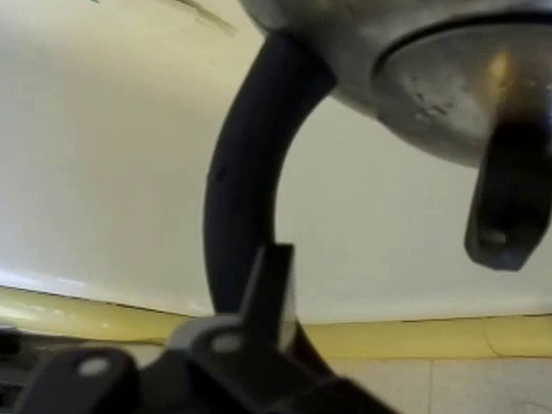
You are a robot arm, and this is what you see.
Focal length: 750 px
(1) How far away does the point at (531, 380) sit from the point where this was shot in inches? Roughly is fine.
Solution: 15 inches.
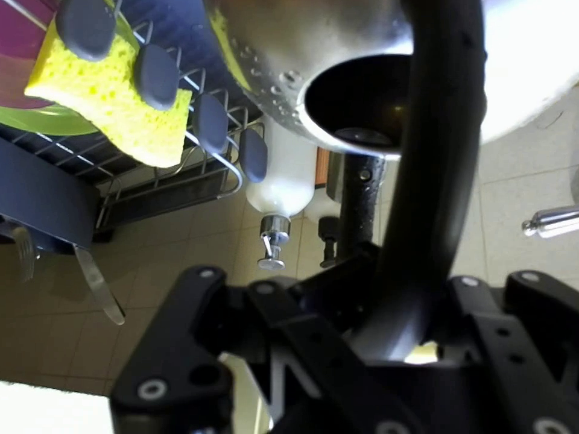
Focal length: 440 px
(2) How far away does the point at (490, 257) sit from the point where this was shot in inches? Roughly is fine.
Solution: 17 inches.
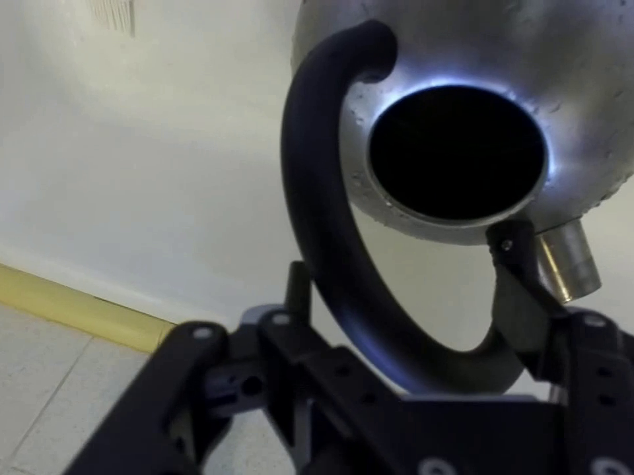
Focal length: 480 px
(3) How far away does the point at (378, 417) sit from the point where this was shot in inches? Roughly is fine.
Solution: 3 inches.
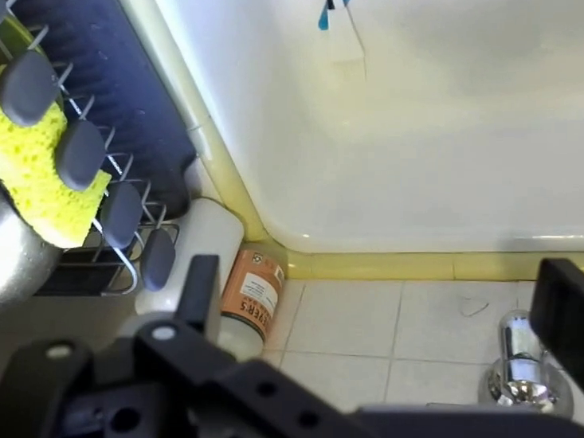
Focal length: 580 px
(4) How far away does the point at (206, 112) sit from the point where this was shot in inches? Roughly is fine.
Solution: 21 inches.
